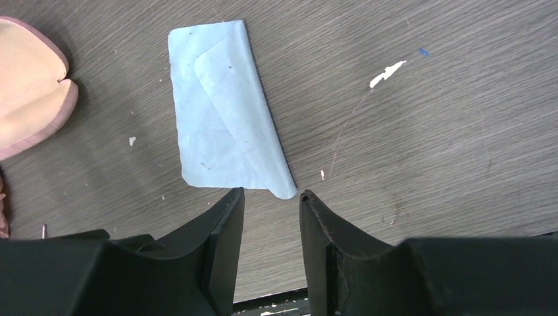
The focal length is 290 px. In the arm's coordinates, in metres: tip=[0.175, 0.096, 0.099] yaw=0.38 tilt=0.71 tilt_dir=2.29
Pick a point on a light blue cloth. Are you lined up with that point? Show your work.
Light blue cloth: pixel (229, 146)
Going straight down, the gripper lands at: (302, 160)
Error right in the image ≈ -0.064 m
Error up in the image ≈ 0.009 m
Image right, in the arm's axes = (cos(yaw), sin(yaw)) = (cos(0.38), sin(0.38)) = (0.929, 0.371)
Image up, in the arm's axes = (-sin(yaw), cos(yaw)) = (-0.371, 0.929)
Move = error right × image right + error up × image up = -0.064 × (0.929, 0.371) + 0.009 × (-0.371, 0.929) = (-0.063, -0.015) m
New position = tip + move = (0.175, 0.096) + (-0.063, -0.015) = (0.112, 0.081) m
Distance to move = √((-0.063)² + (-0.015)²) = 0.065 m
Lined up (within 0.02 m)? 0.065 ≥ 0.02, so no
